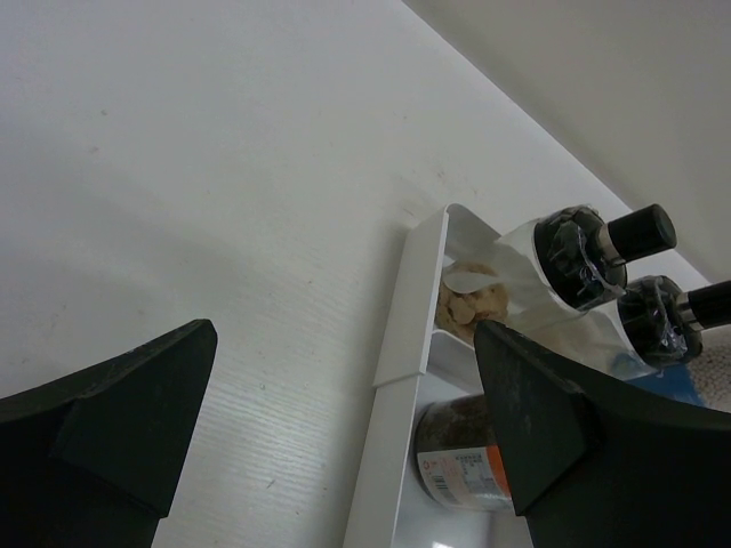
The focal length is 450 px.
what is the distance from camera to the spot at pixel (275, 71) minus the distance to the red-labelled jar at (457, 462)
[inches] Reply in plain English. It's 3.6 inches deeper.
Guess how far the spot at pixel (468, 486) is from the lens. [inches] Reply in plain English. Estimated at 8.7 inches.
distance from camera to the spot at pixel (668, 263), in inches? Reply in plain English. I'd say 25.0 inches.
Need depth of the spot at pixel (205, 203) from the camera. [inches] Reply in plain English. Looks like 9.6 inches.
Which is nearest the camera out of the spot at pixel (85, 23) and the spot at pixel (586, 127)? Reply in plain English. The spot at pixel (85, 23) is the nearer one.
Need depth of the spot at pixel (259, 344) from the camera. [inches] Reply in plain English. Somewhere near 9.1 inches.
